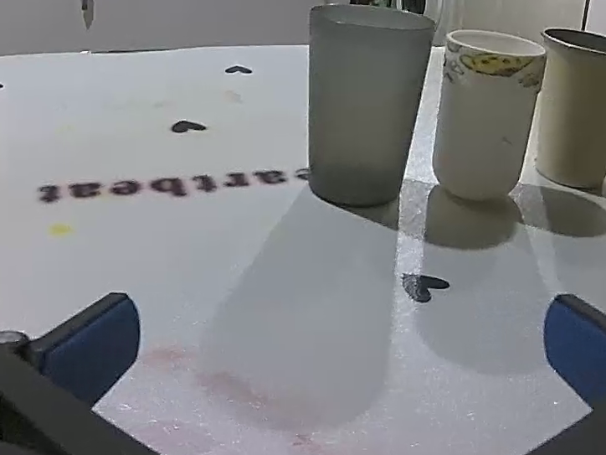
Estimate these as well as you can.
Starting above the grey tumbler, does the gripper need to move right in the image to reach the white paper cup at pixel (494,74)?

yes

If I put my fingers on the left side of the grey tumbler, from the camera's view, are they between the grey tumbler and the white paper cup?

no

